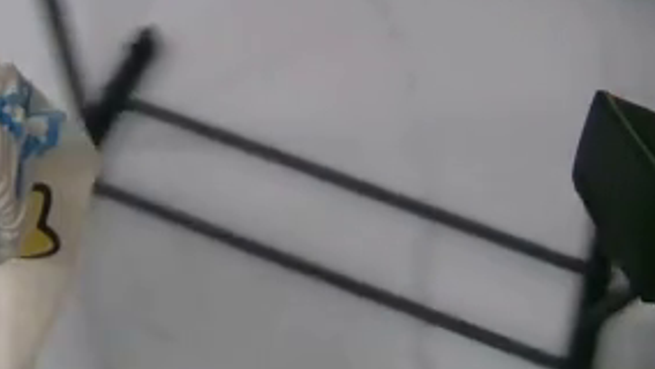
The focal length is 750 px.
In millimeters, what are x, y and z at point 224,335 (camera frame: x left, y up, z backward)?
(133, -192, -959)

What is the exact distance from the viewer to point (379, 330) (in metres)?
0.991

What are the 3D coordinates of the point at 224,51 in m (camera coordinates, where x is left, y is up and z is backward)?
(0.164, 0.210, -1.162)

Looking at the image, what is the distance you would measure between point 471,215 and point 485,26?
347 millimetres

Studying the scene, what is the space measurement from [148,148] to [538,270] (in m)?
0.569

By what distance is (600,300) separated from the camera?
102.4 cm

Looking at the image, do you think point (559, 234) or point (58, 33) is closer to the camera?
point (58, 33)

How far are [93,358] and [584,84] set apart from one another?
843 millimetres

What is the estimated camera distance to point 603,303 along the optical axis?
945 millimetres

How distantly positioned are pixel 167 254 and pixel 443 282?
14.69 inches

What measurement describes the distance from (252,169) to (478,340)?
380 millimetres

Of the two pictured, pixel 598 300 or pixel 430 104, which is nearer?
pixel 598 300

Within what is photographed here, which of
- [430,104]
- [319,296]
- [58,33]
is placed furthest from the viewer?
[430,104]

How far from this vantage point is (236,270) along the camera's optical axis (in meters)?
1.000

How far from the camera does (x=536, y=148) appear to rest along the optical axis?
3.784 feet

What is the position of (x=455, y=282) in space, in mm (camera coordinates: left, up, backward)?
(-168, -130, -1037)

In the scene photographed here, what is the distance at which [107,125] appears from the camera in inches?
41.25

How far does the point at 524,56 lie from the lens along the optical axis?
1.229m

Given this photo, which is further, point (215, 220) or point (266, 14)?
point (266, 14)

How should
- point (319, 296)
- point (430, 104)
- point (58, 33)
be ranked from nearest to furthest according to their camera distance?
1. point (58, 33)
2. point (319, 296)
3. point (430, 104)

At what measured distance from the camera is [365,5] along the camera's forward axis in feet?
4.061

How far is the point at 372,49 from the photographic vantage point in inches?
47.24

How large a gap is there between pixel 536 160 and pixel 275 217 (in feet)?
1.313
